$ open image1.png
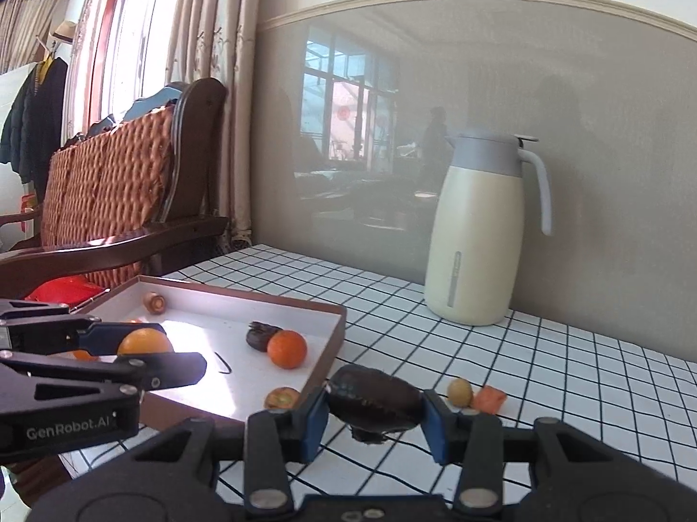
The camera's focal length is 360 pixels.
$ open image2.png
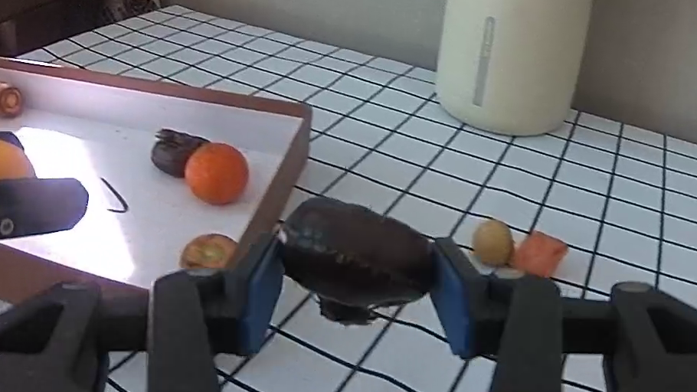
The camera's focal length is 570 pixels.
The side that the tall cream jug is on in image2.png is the right.
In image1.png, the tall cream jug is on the right.
